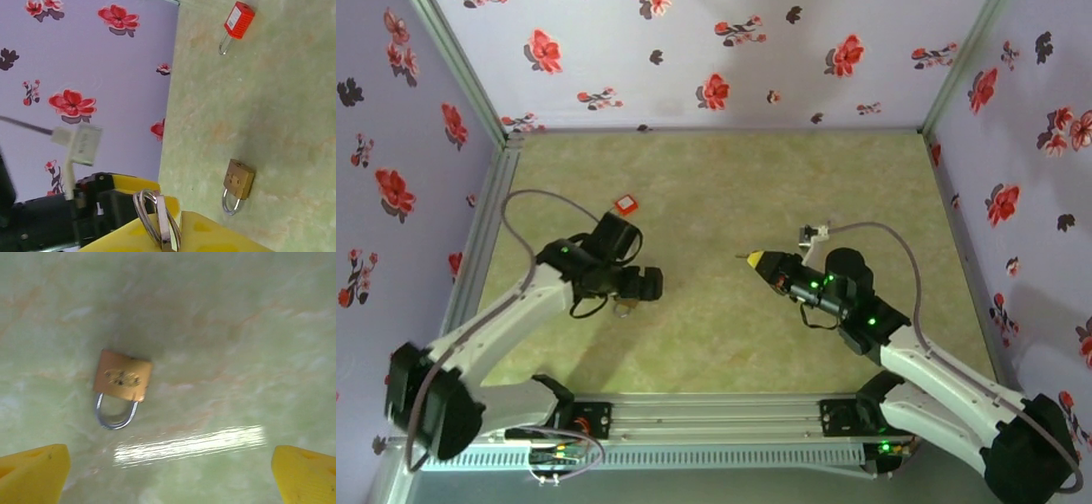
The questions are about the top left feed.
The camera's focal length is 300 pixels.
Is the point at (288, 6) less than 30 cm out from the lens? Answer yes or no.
No

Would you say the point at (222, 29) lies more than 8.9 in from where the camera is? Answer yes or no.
Yes

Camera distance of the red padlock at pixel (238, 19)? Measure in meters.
Approx. 0.446 m

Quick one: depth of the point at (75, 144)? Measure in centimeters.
Approx. 28.7 cm

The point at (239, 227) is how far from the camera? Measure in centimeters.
Approx. 39.8 cm

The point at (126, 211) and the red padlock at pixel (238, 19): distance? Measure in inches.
Approx. 13.0 in

